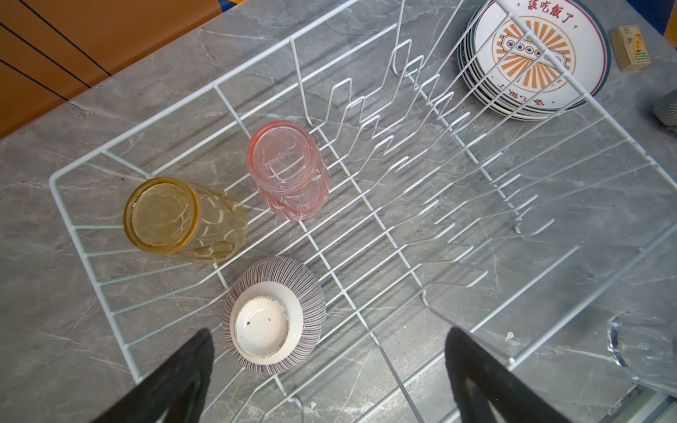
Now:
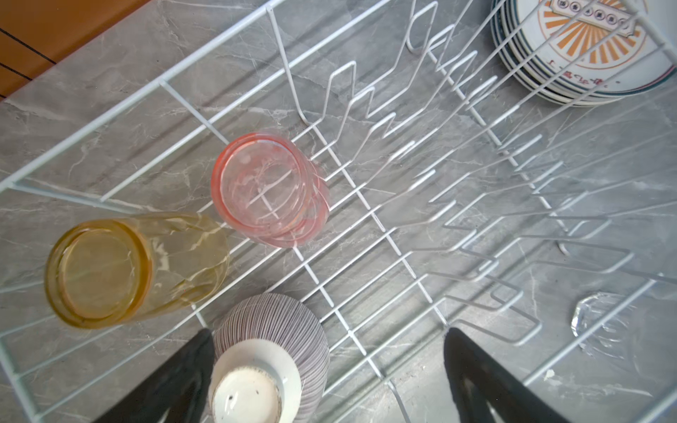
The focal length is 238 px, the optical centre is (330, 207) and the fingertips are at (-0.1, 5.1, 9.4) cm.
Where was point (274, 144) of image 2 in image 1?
[293, 130]
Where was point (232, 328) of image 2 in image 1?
[250, 276]
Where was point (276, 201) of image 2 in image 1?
[292, 169]
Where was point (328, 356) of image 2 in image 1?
[325, 309]
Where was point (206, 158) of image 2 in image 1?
[230, 151]
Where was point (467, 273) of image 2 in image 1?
[440, 249]
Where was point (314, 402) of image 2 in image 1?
[313, 337]
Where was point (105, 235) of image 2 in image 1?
[169, 188]
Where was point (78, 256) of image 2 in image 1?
[147, 202]
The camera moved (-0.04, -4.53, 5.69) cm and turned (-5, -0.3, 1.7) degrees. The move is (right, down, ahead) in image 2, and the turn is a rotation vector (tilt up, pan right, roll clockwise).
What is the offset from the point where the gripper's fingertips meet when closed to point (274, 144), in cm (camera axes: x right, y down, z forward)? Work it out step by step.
Match in image 1: (293, 130)
Lens distortion: small
With the camera's turn undone = (293, 130) rotated by (5, 0.3, -1.7) degrees = (290, 108)
Disparity in y = 108 - 144 = -36 px
Pixels from centre = 108 - 207 = -99 px
Depth = (focal length · move down - pixels from centre · move ahead) / disparity = (238 · (-4.53) - (-99) · 5.69) / (-36) = (-1078.14 - (-563.31)) / (-36) = -514.83 / (-36) = 14.3 cm
Right of the camera ≈ -3.4 cm
Down from the camera ≈ -3.6 cm
From the fingertips = (right, down, depth) - fingertips = (-3.4, -3.6, 14.3) - (-0.1, 5.1, 9.4) = (-3.3, -8.7, 4.9) cm
If I closed now, would that point be between the fingertips? no
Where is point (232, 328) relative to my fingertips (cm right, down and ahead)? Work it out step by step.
Match in image 1: (250, 276)
Lens distortion: small
With the camera's turn undone = (250, 276) rotated by (5, 0.3, -1.7) degrees = (255, 256)
Disparity in y = 256 - 328 = -72 px
Pixels from centre = 256 - 207 = 49 px
Depth = (focal length · move down - pixels from centre · move ahead) / disparity = (238 · (-4.53) - 49 · 5.69) / (-72) = (-1078.14 - 278.81) / (-72) = -1356.95 / (-72) = 18.8 cm
Right of the camera ≈ -7.7 cm
Down from the camera ≈ 9.0 cm
From the fingertips = (right, down, depth) - fingertips = (-7.7, 9.0, 18.8) - (-0.1, 5.1, 9.4) = (-7.6, 3.9, 9.4) cm
If I closed now, would that point be between the fingertips? no
